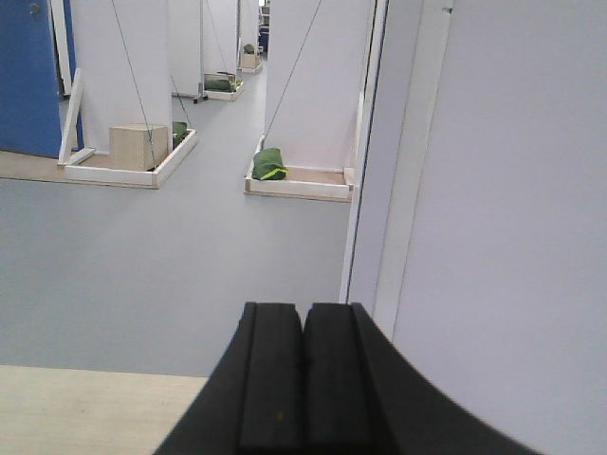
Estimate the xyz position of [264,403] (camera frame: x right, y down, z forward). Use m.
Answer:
(-0.006, 0.031, 0.078)

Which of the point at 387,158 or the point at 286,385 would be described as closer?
the point at 286,385

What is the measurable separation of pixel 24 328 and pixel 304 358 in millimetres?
1725

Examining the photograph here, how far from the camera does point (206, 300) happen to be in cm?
176.2

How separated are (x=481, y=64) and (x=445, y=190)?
12.9cm

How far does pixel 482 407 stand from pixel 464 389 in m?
0.040

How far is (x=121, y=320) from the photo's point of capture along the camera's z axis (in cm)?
160.3

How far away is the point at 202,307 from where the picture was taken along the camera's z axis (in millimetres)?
1713

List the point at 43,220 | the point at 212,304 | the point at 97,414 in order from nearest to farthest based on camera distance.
the point at 97,414 < the point at 212,304 < the point at 43,220

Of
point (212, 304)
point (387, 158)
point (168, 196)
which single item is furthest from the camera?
point (168, 196)

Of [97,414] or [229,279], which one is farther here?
[229,279]

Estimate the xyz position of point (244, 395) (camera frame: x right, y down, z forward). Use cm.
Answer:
(-0.9, 3.1, 8.0)

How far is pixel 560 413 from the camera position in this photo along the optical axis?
2.015 ft

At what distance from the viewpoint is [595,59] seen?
0.449 m

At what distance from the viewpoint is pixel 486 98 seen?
463 mm

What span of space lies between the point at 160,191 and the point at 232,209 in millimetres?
503

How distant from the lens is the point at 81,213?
2423 mm

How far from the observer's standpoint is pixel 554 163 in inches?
19.29

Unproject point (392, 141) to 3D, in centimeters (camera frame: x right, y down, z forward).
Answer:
(9.4, -7.4, 47.5)

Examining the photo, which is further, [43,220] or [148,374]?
[43,220]

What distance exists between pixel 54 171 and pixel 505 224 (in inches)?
120.47

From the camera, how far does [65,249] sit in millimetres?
2052

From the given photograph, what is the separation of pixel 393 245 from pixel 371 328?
16.98 inches
